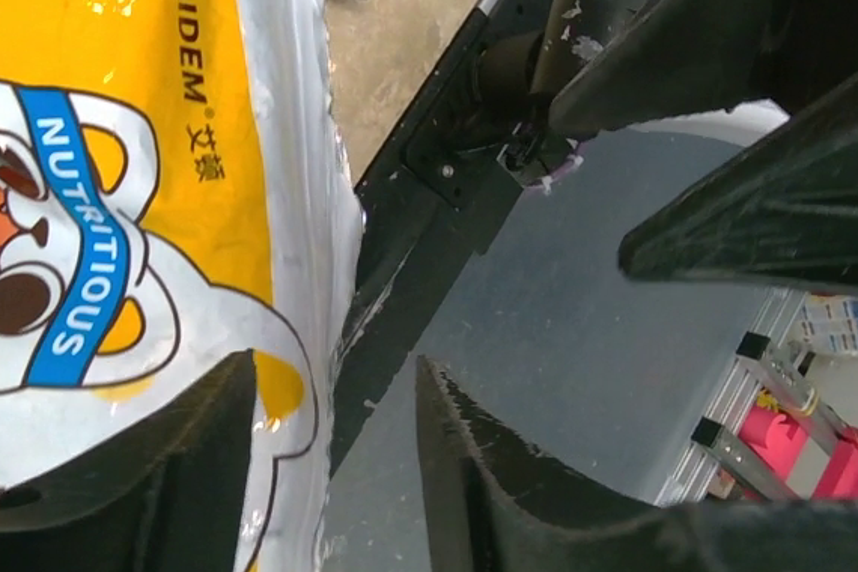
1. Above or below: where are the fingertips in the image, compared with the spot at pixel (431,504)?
above
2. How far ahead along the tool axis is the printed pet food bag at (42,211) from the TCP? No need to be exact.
0.07 metres
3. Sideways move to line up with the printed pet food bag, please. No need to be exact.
left 0.10 metres
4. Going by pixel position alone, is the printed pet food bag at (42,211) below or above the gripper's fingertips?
above
